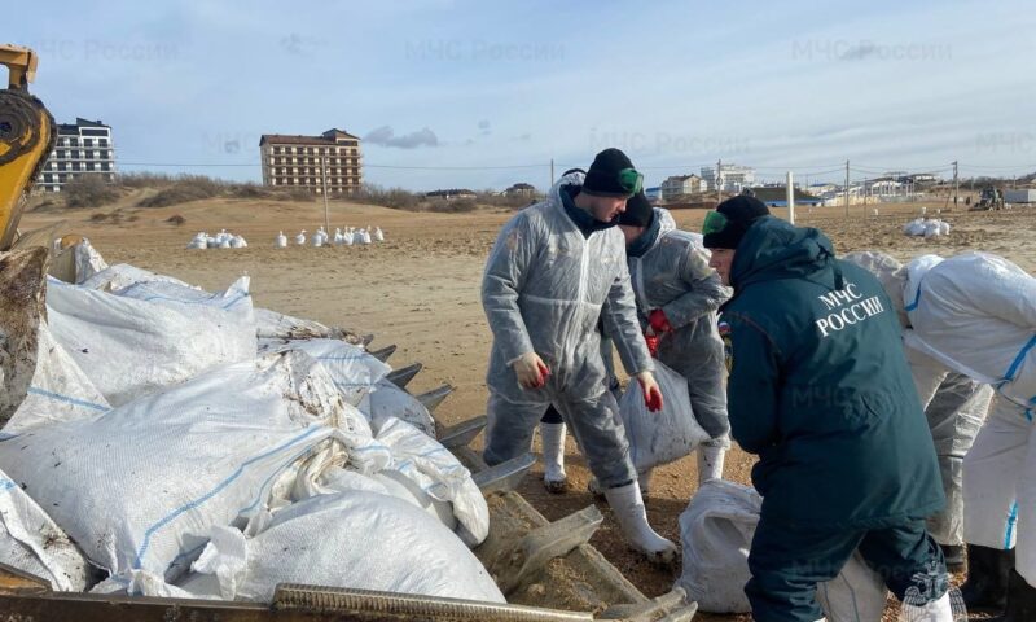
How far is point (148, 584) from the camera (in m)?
1.787
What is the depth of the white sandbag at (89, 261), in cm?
421.9
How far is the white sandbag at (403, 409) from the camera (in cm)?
360.7
